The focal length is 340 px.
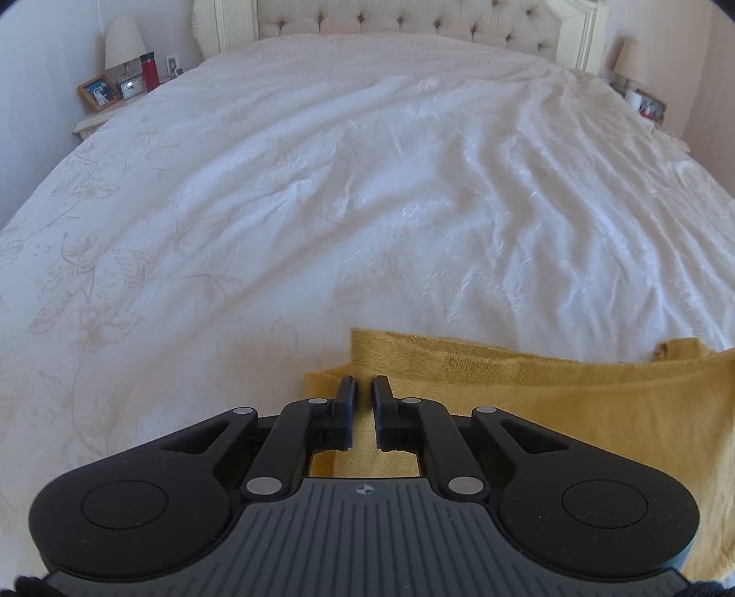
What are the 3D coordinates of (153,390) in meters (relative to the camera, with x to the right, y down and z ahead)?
(-0.146, 0.058, 0.200)

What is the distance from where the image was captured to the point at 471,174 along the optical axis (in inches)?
15.34

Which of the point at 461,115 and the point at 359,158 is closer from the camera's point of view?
the point at 359,158

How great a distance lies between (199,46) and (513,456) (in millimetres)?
1759

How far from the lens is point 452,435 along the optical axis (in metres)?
0.08

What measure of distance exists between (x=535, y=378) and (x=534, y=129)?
565 mm

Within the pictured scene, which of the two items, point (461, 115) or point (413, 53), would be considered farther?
point (413, 53)

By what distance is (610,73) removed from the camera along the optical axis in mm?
1090

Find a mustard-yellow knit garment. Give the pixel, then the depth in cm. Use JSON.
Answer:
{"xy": [573, 404], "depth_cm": 18.0}

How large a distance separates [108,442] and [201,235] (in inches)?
8.15

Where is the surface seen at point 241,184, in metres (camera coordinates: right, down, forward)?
(-0.139, -0.139, 0.353)

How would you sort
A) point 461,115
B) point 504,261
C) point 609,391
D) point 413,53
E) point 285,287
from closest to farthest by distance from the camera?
point 609,391 → point 285,287 → point 504,261 → point 461,115 → point 413,53

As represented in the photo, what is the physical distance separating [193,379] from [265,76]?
756mm

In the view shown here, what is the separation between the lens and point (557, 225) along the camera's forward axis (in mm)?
326

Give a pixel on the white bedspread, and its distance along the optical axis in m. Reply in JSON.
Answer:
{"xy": [321, 206], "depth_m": 0.328}

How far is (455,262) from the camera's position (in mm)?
284

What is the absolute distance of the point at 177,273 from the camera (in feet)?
0.88

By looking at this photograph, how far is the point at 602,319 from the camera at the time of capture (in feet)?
0.82

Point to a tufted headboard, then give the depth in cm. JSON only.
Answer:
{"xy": [404, 18], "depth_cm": 99.3}

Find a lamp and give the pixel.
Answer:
[123, 41]

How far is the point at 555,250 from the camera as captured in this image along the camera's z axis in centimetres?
29.9
